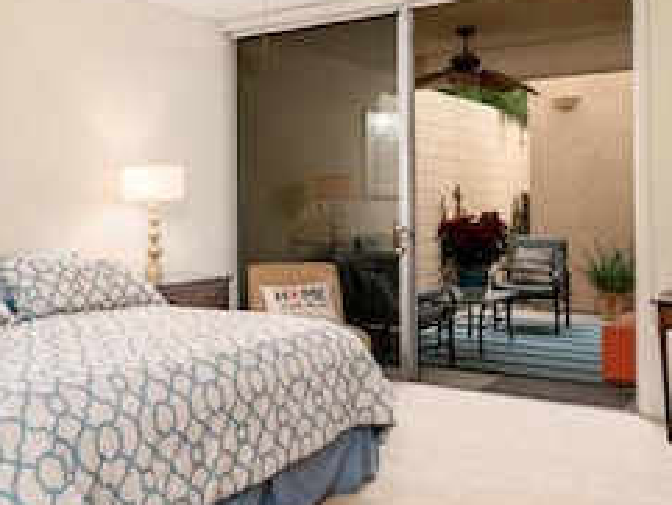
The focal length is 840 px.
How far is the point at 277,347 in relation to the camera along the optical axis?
10.0 feet

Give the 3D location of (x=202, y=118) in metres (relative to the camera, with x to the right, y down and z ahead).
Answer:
(-0.93, -0.92, 5.65)

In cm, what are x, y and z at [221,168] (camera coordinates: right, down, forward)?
(-82, -60, 584)

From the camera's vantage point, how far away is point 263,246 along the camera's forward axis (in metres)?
5.87

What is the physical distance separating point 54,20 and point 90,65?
1.12ft

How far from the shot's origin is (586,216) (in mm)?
8811

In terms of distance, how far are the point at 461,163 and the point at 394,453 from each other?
195 inches

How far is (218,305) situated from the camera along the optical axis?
17.1 feet

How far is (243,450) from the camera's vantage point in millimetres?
2762

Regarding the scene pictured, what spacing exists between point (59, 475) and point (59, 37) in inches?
125

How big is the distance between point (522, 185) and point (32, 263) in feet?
22.5

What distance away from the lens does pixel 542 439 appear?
414 centimetres

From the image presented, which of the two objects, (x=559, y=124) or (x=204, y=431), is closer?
(x=204, y=431)

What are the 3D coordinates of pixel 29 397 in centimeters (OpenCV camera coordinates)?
(-82, 38, 218)

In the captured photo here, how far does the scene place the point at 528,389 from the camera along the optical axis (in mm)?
5320

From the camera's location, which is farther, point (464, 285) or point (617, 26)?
point (464, 285)

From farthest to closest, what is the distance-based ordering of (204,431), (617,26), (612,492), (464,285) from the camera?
(464,285), (617,26), (612,492), (204,431)

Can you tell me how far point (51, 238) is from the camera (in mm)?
4574

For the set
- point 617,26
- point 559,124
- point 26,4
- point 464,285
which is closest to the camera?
point 26,4

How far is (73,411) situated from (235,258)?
3735mm

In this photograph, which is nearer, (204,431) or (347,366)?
(204,431)

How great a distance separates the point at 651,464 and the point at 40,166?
339 centimetres

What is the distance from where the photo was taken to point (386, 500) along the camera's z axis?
3.28 m
